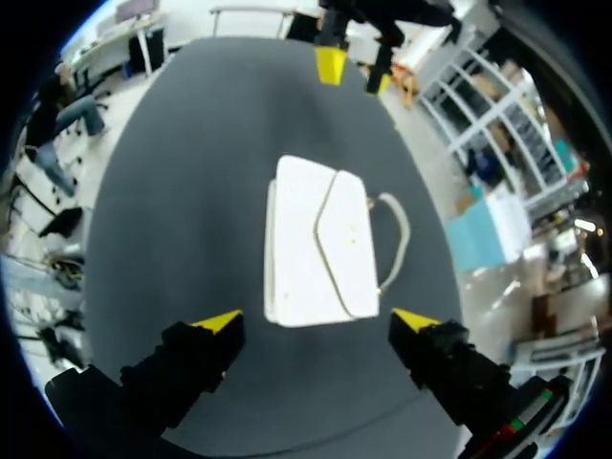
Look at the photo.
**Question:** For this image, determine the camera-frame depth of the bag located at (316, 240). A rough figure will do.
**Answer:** approximately 23 centimeters

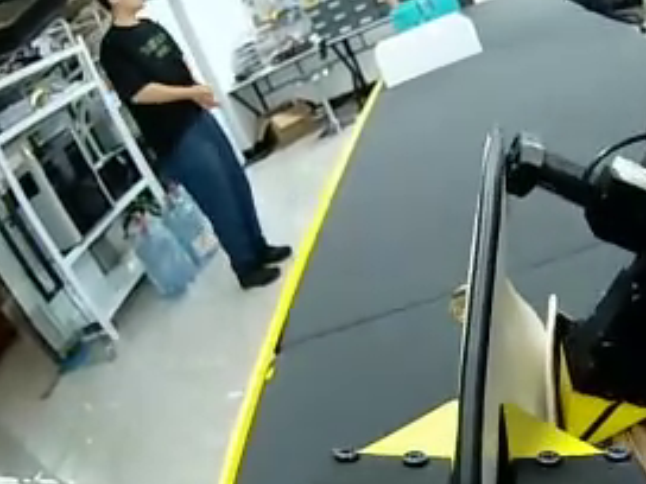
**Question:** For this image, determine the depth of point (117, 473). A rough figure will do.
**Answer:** approximately 207 centimeters

